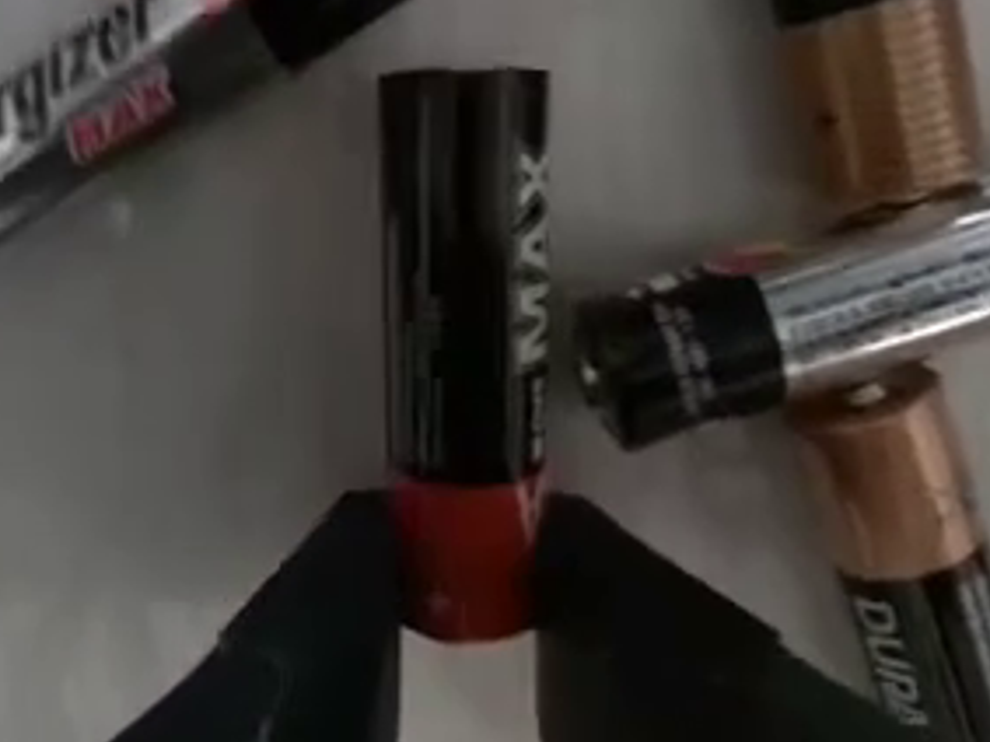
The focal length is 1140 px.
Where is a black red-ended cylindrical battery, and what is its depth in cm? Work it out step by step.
Position in the image: (460, 113)
Edges: (462, 72), (474, 639)
Span in pixels = sqrt((474 - 462)^2 + (639 - 72)^2) = 567 px
Real span: about 4.7 cm
Depth = focal length * real span / span in pixels = 1140 * 4.7 / 567 = 9.4 cm
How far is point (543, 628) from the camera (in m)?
0.09
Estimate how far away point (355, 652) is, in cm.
7.2
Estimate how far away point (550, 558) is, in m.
0.09
